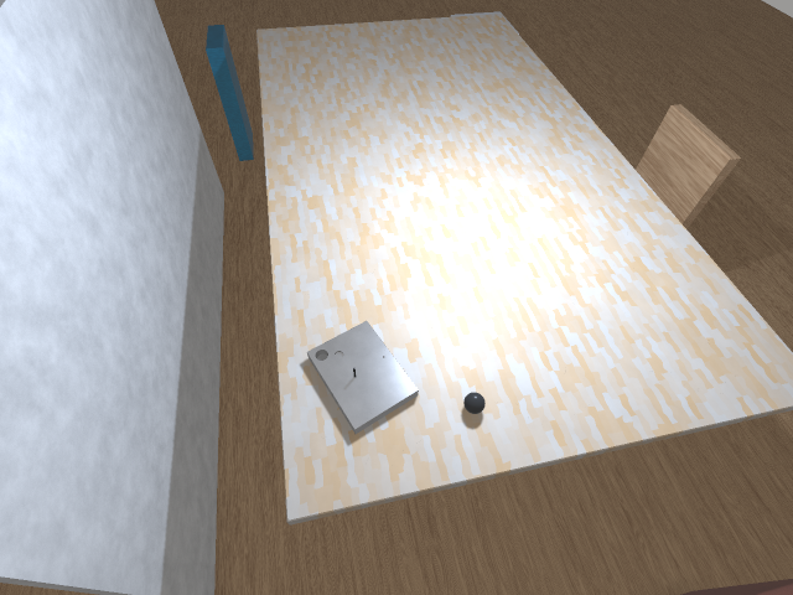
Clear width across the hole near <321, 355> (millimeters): 25 mm
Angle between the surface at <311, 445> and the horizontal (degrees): 0°
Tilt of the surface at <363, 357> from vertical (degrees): 90°
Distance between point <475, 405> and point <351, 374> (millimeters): 239 mm
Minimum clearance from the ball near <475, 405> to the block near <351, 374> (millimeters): 86 mm
